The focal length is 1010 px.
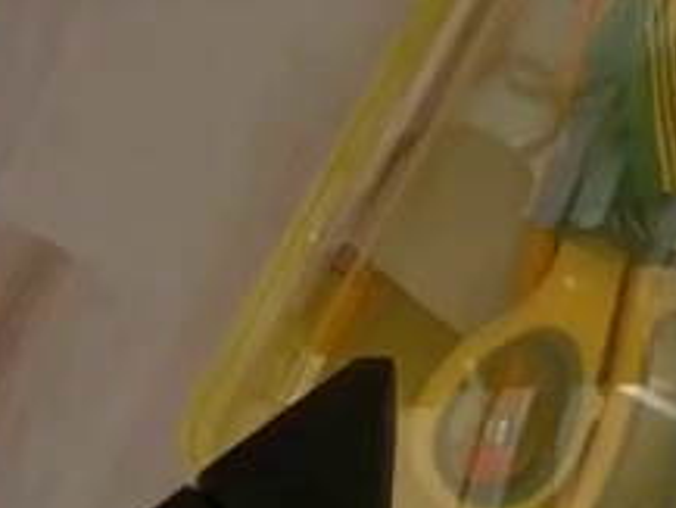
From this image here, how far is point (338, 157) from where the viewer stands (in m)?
0.237

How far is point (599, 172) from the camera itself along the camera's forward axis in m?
0.200

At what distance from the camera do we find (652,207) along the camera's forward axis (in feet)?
0.653

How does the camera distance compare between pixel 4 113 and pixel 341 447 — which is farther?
pixel 4 113

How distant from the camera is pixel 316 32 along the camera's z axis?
9.26 inches

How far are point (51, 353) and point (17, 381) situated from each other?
0.034ft

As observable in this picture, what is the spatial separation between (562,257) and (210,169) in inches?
3.32

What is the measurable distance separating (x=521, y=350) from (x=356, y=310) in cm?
4.0

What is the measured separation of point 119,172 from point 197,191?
0.71 inches

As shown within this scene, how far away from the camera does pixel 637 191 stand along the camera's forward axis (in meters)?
0.198

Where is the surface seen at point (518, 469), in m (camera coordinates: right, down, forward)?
(0.044, 0.052, 0.241)

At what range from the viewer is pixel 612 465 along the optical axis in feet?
0.787

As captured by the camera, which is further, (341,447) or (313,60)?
(313,60)

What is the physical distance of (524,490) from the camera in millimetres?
241

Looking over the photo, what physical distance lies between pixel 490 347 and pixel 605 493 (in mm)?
46

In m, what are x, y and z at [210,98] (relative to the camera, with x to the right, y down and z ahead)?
(-0.028, -0.036, 0.237)

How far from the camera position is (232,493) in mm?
76

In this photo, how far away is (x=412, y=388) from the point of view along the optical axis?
24.1 centimetres

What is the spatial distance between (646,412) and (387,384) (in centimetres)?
15.4

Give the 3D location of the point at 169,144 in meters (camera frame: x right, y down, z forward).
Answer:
(-0.038, -0.025, 0.238)

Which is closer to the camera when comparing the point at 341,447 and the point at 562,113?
the point at 341,447
